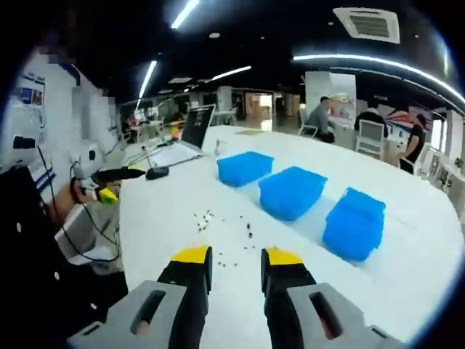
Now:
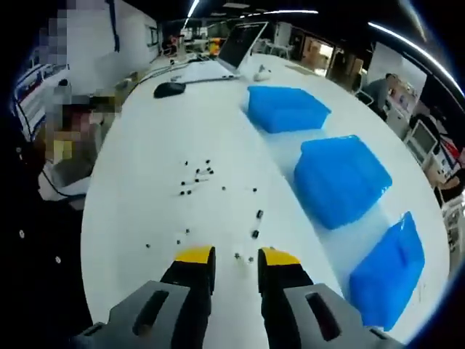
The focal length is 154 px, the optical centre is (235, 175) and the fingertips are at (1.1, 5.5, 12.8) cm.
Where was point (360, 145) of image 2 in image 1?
[298, 170]
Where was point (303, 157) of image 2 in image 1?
[262, 189]
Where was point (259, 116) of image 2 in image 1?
[228, 179]
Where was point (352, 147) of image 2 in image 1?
[292, 174]
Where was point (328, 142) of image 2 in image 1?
[275, 176]
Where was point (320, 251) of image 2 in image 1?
[294, 233]
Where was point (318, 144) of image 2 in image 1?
[269, 179]
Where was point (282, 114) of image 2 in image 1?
[243, 172]
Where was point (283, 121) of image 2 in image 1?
[245, 176]
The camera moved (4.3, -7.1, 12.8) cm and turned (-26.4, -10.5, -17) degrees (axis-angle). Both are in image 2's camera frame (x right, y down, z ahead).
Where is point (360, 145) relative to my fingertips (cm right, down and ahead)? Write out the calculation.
Match in image 1: (298, 170)
Lens distortion: too large to triangulate
Depth by eye: about 21.3 cm
Right of the camera: about 23.4 cm
Down from the camera: about -5.8 cm
From the fingertips = (right, down, depth) - fingertips = (23.4, -5.8, 21.3) - (1.1, 5.5, 12.8) = (22.3, -11.3, 8.5) cm
Between the fingers? no
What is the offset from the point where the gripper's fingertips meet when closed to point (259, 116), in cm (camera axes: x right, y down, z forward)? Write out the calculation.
Match in image 1: (228, 179)
Lens distortion: too large to triangulate
Depth by eye: about 29.2 cm
Right of the camera: about 4.7 cm
Down from the camera: about -12.0 cm
From the fingertips = (right, down, depth) - fingertips = (4.7, -12.0, 29.2) - (1.1, 5.5, 12.8) = (3.6, -17.5, 16.4) cm
Between the fingers? no
